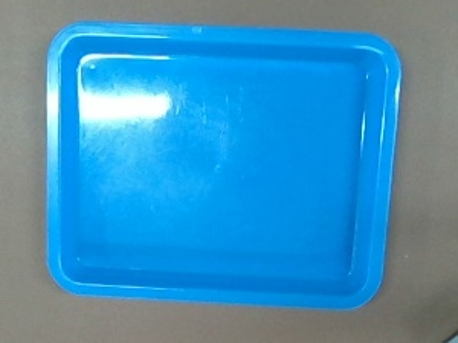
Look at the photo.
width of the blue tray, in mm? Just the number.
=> 336
